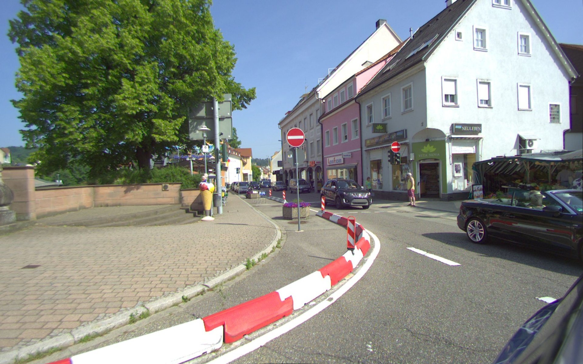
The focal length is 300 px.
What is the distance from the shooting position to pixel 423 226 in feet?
32.4

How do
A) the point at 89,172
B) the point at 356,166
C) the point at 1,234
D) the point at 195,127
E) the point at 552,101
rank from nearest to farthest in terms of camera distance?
the point at 1,234, the point at 195,127, the point at 89,172, the point at 552,101, the point at 356,166

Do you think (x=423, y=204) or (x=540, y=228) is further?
(x=423, y=204)

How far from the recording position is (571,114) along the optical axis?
1987 cm

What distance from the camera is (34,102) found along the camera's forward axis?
52.7 feet

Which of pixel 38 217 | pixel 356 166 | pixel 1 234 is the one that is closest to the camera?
pixel 1 234

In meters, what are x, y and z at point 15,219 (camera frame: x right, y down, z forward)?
(-7.14, 1.03, 7.90)

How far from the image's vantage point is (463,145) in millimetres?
17375

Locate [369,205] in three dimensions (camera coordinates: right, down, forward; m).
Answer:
(4.43, 1.44, 16.40)

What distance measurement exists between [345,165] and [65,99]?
66.5ft

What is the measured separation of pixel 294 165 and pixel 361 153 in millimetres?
20567

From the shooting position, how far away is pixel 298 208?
1244 cm

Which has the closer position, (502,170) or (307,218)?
(307,218)

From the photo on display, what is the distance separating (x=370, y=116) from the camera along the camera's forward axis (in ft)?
75.0

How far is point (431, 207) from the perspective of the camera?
15.3 meters

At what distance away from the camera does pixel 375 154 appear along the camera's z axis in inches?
874

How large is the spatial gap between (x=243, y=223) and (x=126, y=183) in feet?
20.2

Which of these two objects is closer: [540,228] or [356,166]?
[540,228]

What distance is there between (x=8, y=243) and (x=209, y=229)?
4639 millimetres

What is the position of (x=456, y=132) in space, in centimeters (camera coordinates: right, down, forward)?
(954, -249, 1705)

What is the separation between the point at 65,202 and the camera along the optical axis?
1136cm

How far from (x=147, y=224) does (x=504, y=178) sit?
17.9 meters

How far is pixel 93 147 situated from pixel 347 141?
19104mm
